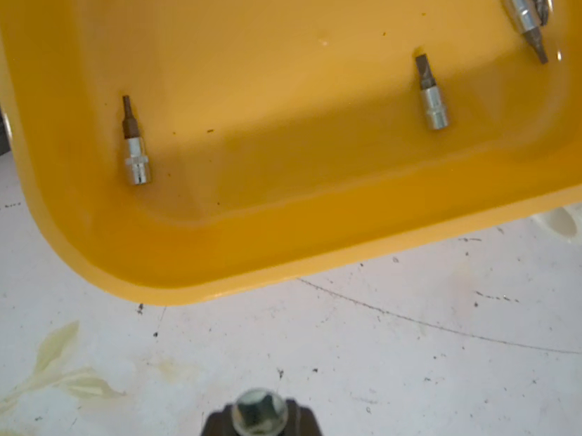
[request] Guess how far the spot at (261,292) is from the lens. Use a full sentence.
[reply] Measured from the camera, the spot at (261,292) is 22.9 cm away.
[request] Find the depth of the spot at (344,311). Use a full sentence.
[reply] The distance between the lens and the spot at (344,311) is 23.4 cm.
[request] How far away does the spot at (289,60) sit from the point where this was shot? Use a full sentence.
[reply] The spot at (289,60) lies at roughly 21.5 cm from the camera.
